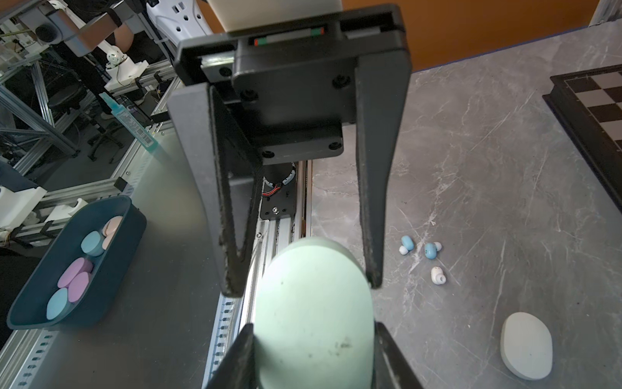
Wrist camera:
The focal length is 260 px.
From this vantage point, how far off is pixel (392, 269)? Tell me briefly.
The depth is 14.8 inches.
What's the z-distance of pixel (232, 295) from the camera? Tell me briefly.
Estimated at 4.1 inches.
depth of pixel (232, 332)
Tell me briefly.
Somewhere near 15.4 inches.
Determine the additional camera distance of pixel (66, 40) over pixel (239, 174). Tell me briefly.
Depth difference is 12.1 inches.
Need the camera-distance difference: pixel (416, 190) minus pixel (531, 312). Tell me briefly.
by 5.4 inches
